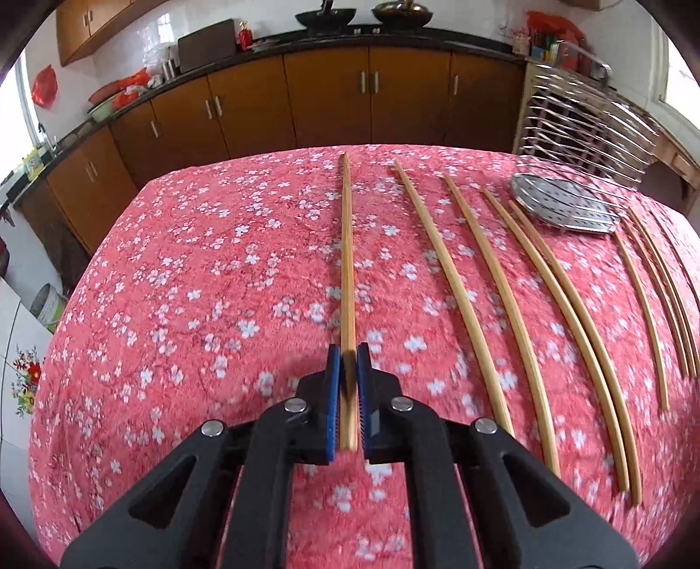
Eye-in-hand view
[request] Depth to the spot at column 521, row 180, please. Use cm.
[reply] 21.2 cm
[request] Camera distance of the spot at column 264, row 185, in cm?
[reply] 23.4 cm
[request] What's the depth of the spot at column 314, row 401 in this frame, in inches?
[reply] 3.3 in
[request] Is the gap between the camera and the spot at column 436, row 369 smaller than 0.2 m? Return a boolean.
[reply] true
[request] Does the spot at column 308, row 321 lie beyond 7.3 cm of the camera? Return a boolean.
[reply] true
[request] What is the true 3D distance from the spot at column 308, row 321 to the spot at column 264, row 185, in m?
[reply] 0.156 m
